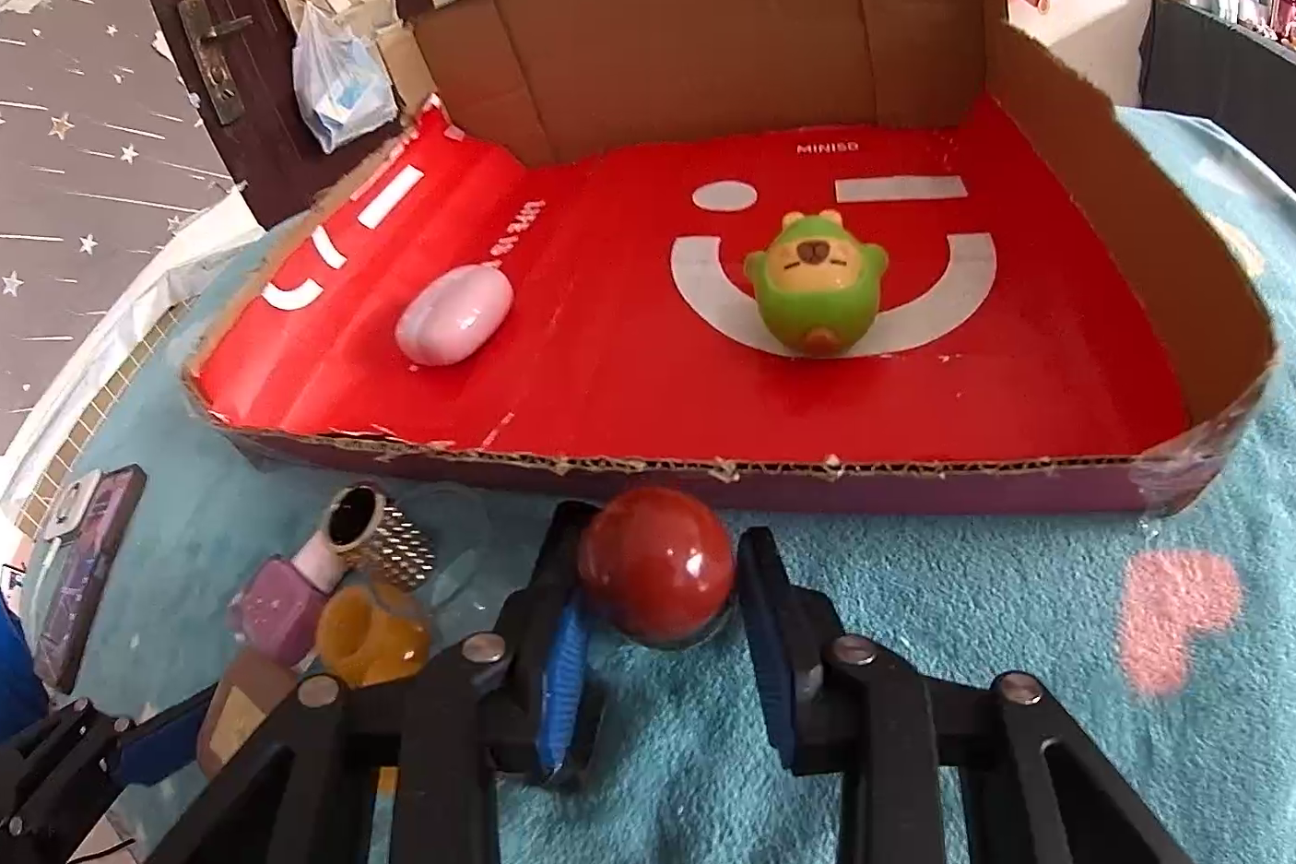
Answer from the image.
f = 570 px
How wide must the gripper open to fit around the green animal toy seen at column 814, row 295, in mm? Approximately 41 mm
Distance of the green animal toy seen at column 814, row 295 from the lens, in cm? Approximately 16.0 cm
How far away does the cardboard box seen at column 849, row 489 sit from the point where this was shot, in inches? Approximately 4.6 in
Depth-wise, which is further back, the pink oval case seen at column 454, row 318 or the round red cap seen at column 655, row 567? The pink oval case
